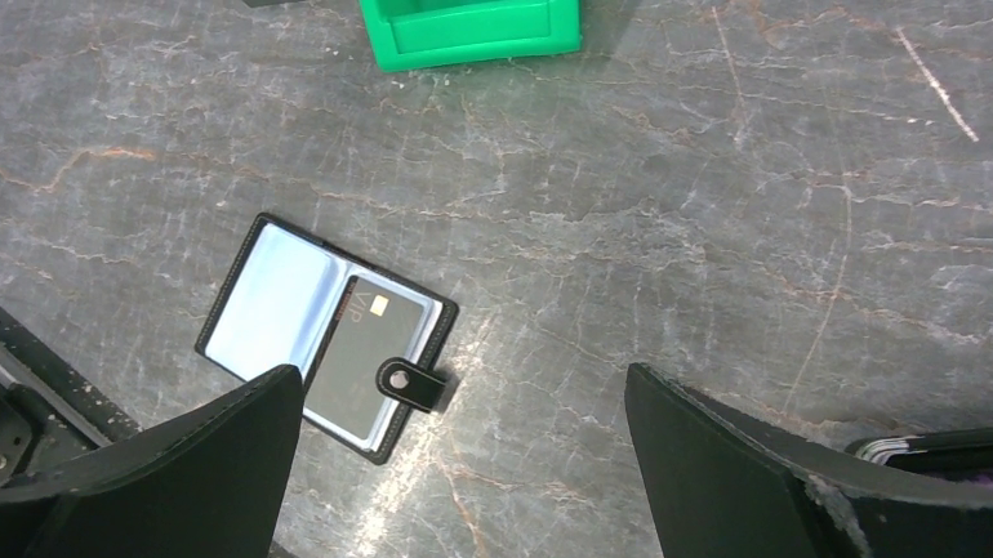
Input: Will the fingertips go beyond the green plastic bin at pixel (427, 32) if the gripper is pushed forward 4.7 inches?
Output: No.
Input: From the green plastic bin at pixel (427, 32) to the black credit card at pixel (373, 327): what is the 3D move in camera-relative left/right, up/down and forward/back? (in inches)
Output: Left: 1.3 inches, down: 6.6 inches, forward: 0.6 inches.
